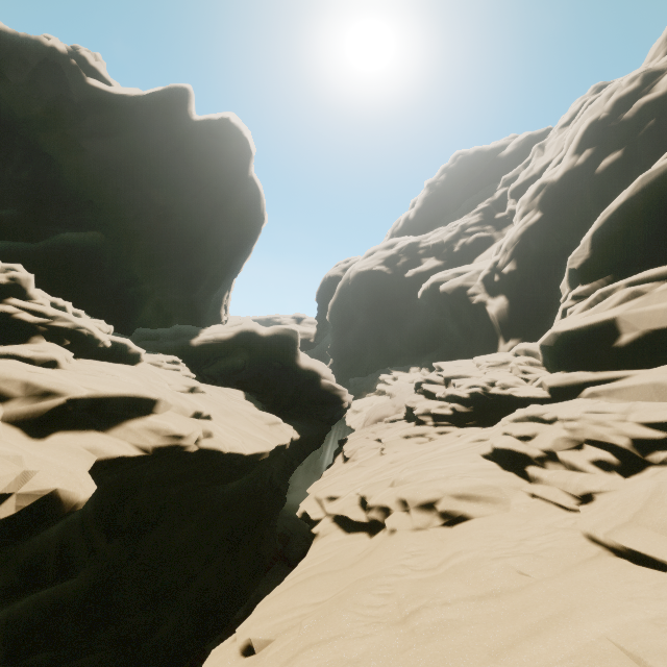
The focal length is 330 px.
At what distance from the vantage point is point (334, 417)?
24.2 m

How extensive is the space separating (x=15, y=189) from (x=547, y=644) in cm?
3863

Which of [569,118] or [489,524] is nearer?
[489,524]

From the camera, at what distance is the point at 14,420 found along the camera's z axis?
6305 mm

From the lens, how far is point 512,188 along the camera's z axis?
52875 millimetres

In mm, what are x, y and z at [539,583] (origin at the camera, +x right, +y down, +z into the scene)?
(3139, 3807, 5086)

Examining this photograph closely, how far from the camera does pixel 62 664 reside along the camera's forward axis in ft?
28.2

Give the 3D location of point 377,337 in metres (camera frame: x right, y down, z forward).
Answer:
(8.00, 0.66, 60.25)

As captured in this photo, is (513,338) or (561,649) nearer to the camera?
(561,649)

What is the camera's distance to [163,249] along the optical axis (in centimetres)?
3064

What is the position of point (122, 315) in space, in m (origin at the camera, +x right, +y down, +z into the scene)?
(-17.17, -1.48, 27.14)

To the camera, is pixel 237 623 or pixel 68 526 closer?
pixel 68 526

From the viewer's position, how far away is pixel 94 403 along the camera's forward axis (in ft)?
24.7

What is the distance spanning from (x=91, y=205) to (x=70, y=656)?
3078cm

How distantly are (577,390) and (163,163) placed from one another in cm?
3497

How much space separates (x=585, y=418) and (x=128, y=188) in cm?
3643

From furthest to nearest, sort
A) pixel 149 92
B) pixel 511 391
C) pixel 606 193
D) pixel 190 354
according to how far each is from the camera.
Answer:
pixel 149 92
pixel 606 193
pixel 190 354
pixel 511 391

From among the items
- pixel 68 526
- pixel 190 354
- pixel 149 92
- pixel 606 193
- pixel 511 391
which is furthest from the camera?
pixel 149 92

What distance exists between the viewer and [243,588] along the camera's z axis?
47.5 feet

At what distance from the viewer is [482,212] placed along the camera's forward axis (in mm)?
58500

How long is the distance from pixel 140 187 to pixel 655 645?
37.8 meters

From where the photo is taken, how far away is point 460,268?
1807 inches

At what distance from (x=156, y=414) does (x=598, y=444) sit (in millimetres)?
10945
